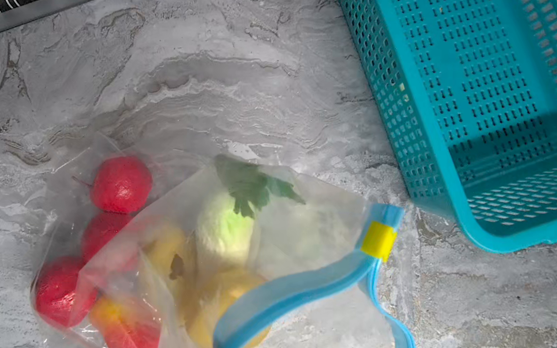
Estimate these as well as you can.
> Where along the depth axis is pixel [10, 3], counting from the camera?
roughly 33.9 cm
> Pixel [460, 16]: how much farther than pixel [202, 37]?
roughly 6.9 cm
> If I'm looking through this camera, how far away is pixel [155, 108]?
roughly 34.2 cm
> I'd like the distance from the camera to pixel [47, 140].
roughly 31.0 cm
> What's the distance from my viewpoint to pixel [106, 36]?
roughly 34.4 cm
